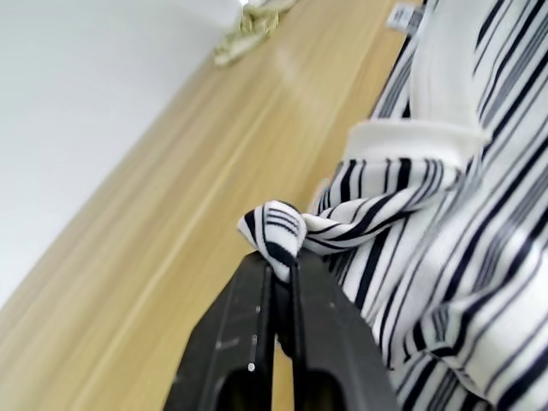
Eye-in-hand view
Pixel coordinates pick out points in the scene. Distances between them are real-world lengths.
distance the spot at pixel (363, 211) to the spot at pixel (512, 200) ... 7.2 cm.
the spot at pixel (453, 393) depth ... 10.1 cm.
front-most of the spot at pixel (301, 277), the spot at pixel (366, 284) ... The spot at pixel (301, 277).
relative depth the spot at pixel (413, 139) wrt the spot at pixel (363, 211) ... 2.4 cm.
estimated depth of the spot at pixel (512, 200) ... 11.2 cm.
Distance (the spot at pixel (301, 277), the spot at pixel (413, 139)) ... 9.2 cm.
depth reading for the spot at pixel (445, 257) ... 9.4 cm.
